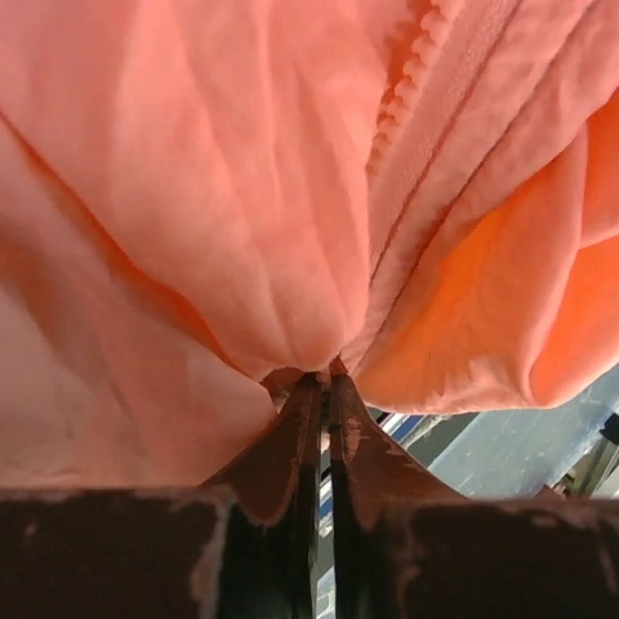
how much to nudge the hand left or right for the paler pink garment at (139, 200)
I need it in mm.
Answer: 26 millimetres to the left
